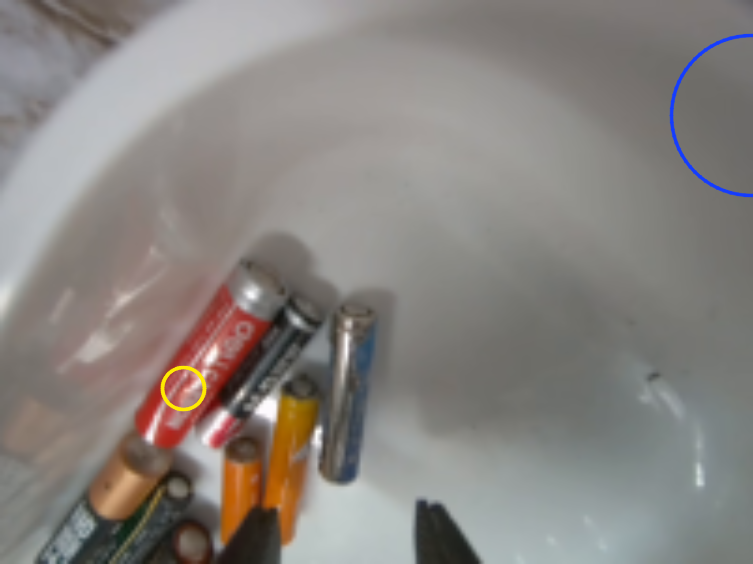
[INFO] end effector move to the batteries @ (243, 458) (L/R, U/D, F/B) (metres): left by 0.028, up by 0.002, forward by 0.016
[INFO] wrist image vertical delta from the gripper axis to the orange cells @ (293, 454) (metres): up by 0.003
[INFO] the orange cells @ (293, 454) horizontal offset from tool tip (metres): left by 0.015
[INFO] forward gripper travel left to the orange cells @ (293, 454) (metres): 0.017
